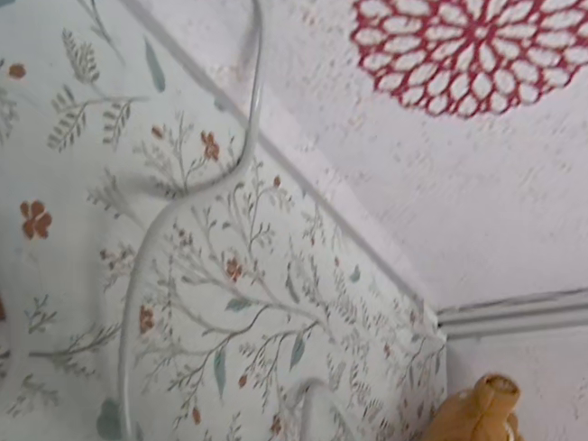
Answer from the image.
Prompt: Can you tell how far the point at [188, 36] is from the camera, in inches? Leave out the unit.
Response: 16.9

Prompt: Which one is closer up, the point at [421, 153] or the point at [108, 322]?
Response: point at [108, 322]

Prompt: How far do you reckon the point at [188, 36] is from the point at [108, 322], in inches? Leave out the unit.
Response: 8.2

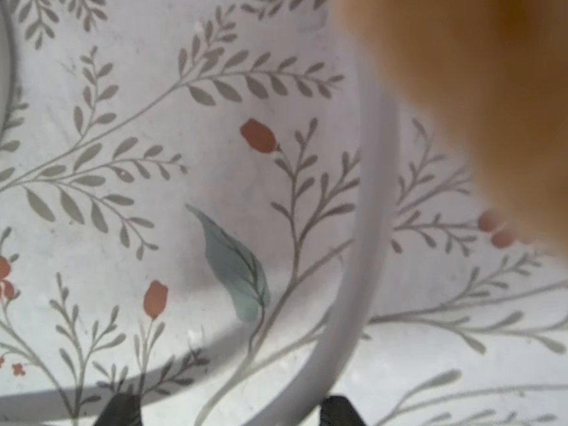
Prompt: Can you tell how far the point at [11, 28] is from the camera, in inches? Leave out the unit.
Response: 4.2

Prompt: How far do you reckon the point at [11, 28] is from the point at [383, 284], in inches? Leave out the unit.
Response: 4.7

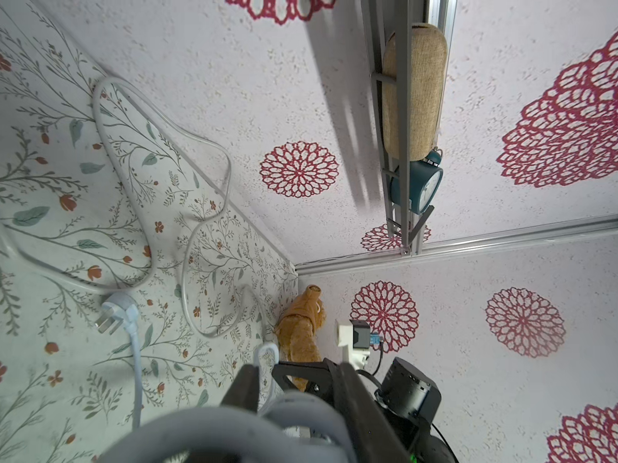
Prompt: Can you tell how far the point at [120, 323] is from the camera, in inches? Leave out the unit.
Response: 11.4

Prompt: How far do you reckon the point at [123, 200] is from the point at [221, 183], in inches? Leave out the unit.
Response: 10.2

